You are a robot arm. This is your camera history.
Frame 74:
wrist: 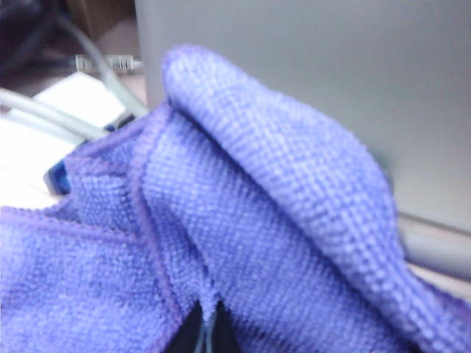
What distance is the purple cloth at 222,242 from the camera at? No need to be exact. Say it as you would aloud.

Eight centimetres

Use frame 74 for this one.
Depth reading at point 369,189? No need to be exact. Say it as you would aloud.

Seven centimetres

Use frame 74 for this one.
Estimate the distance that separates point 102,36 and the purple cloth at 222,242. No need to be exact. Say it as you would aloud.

Eighteen centimetres

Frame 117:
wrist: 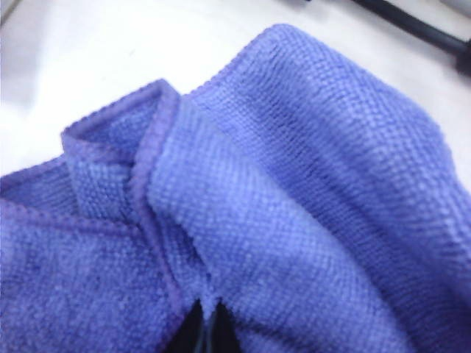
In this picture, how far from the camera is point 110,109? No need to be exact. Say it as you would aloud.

Nine centimetres

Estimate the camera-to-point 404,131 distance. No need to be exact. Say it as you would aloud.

Eight centimetres

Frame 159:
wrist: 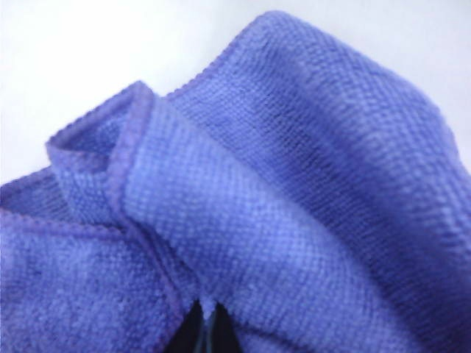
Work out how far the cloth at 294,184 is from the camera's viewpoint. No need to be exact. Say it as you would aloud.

Twelve centimetres

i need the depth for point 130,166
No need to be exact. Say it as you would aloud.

Eight centimetres

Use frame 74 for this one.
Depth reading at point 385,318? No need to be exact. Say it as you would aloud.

Eight centimetres

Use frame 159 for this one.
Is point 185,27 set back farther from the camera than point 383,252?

Yes

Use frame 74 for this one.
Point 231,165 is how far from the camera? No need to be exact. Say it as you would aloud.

Eight centimetres

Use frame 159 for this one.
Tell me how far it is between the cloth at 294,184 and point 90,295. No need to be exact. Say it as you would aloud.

Eight centimetres

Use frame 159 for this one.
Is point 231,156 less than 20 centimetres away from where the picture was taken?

Yes

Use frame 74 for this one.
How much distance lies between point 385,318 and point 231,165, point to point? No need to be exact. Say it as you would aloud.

Five centimetres

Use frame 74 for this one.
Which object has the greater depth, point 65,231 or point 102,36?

Point 102,36

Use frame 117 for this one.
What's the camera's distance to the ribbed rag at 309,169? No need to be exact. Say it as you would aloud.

Ten centimetres

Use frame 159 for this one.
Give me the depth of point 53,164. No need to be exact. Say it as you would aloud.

Ten centimetres

